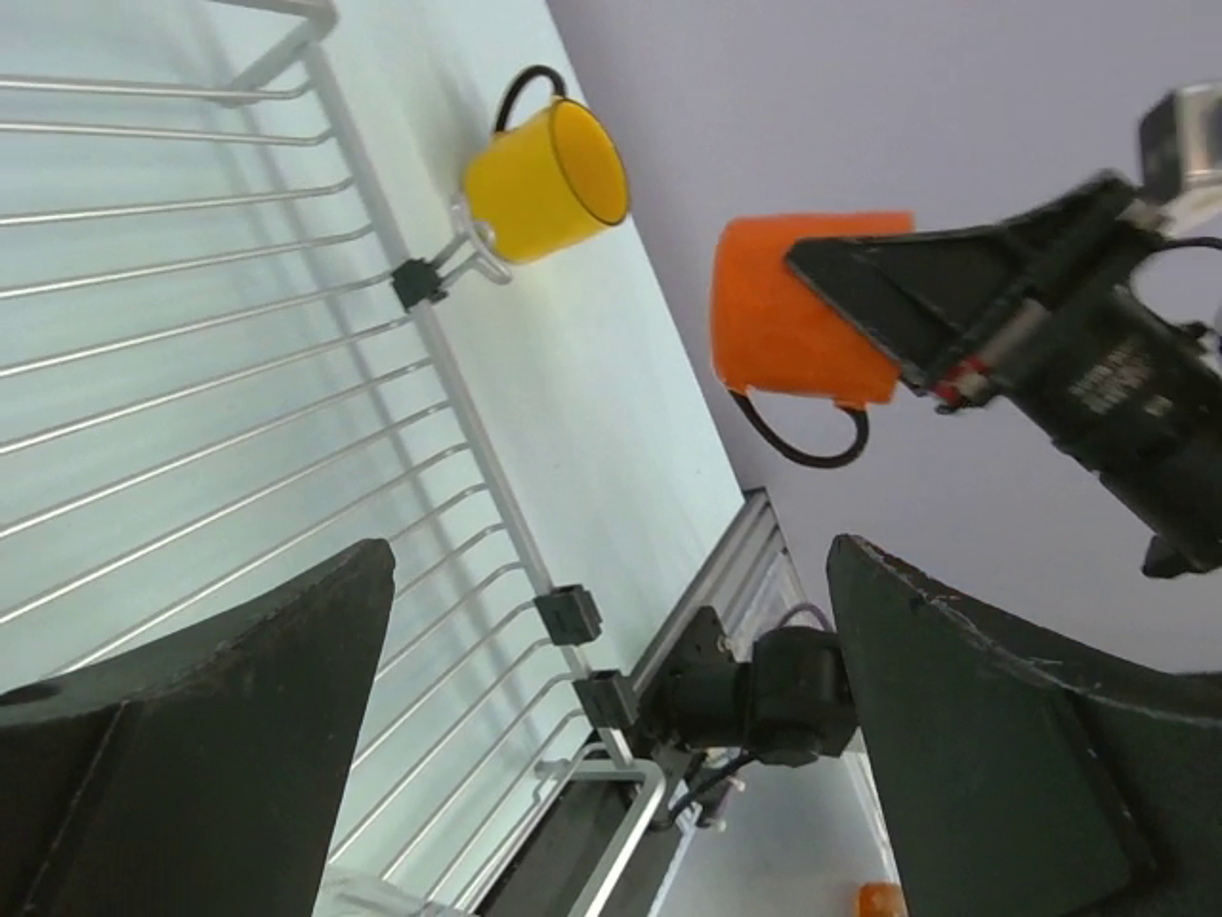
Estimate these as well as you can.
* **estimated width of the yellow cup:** 109 mm
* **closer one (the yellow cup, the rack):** The rack
